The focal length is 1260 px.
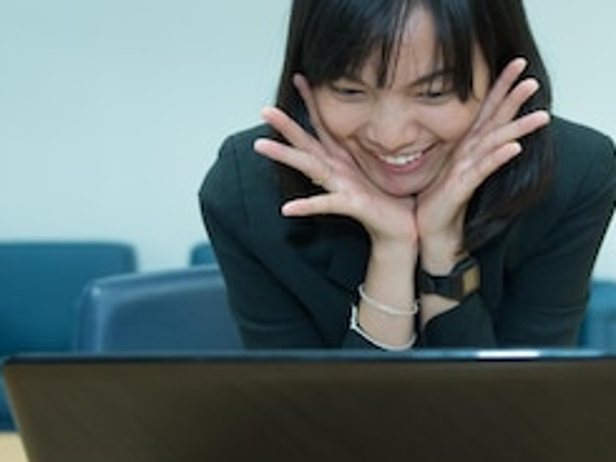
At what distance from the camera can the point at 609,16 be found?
4336mm

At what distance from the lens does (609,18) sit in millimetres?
4337

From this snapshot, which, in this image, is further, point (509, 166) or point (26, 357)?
point (509, 166)

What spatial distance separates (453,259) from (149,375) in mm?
653

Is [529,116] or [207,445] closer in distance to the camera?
[207,445]

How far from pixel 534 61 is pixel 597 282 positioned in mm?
3024

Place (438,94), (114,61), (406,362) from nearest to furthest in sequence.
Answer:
(406,362) → (438,94) → (114,61)

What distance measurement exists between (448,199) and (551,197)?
0.41 ft

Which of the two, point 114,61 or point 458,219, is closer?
point 458,219

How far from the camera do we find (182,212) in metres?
4.68

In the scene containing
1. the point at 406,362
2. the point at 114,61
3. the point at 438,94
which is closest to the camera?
the point at 406,362

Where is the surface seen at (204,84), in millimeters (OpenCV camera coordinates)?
(-377, -543, 4649)

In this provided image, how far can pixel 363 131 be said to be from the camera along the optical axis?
1.26 meters

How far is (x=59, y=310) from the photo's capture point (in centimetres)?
455

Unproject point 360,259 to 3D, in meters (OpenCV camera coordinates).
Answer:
(0.06, 0.03, 1.35)

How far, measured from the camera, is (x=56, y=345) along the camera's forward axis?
450 cm

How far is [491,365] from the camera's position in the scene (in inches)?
26.5

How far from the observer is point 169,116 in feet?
15.4

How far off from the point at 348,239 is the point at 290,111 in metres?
0.15

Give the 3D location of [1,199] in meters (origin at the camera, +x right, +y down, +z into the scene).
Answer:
(-1.15, -0.12, 4.85)

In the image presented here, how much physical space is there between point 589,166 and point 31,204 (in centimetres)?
373

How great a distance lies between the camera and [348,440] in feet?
2.31

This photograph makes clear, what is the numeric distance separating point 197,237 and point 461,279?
3460 mm
